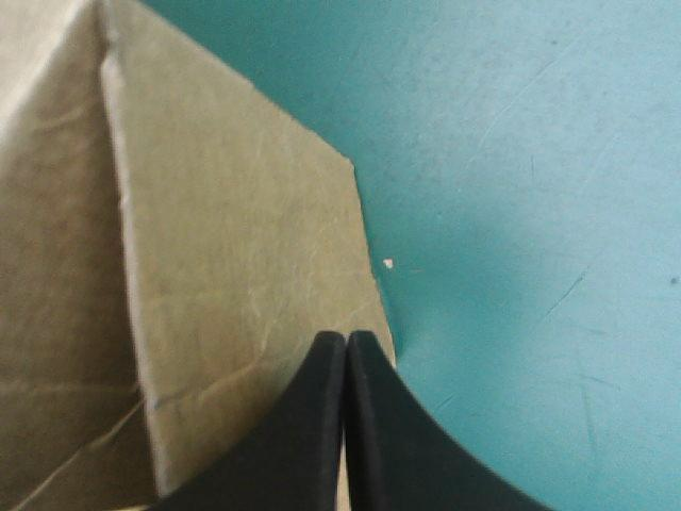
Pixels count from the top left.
Which sits closer to the camera, the spot at pixel (427,493) or the spot at pixel (447,424), in this frame?
The spot at pixel (427,493)
Compute the depth of the spot at pixel (386,139) in camera coordinates. (in centimeters)
25.0 cm
From where this photo was taken, how far away is the spot at pixel (613,77) (centimeters)?
22.6 cm
please estimate depth for the spot at pixel (615,316)
(in centimeters)
23.1 cm
What distance separates the spot at pixel (678,68) from the camera (centimeters)?
22.0 cm
So how far away from us is the spot at pixel (481,111) in this picture (centimeters)?
23.9 cm
